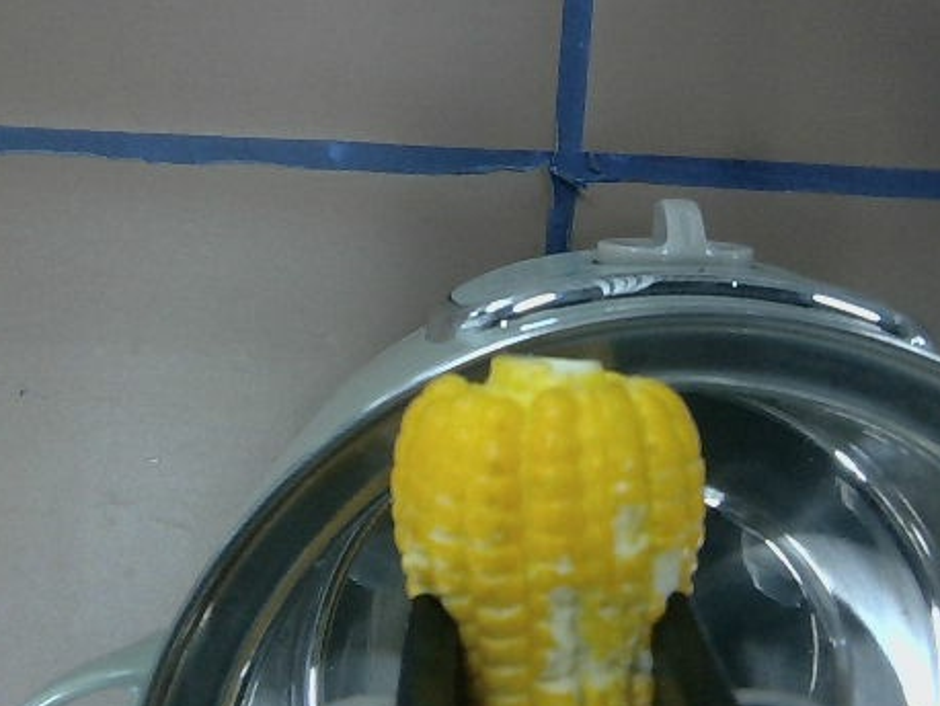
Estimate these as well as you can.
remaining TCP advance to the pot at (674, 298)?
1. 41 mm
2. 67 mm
1

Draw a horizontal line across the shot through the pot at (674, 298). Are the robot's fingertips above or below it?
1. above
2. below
2

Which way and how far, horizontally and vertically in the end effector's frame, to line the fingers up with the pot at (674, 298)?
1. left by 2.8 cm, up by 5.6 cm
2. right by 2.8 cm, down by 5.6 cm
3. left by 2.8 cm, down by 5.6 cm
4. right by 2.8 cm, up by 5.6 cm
4

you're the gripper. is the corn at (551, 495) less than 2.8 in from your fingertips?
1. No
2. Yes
2

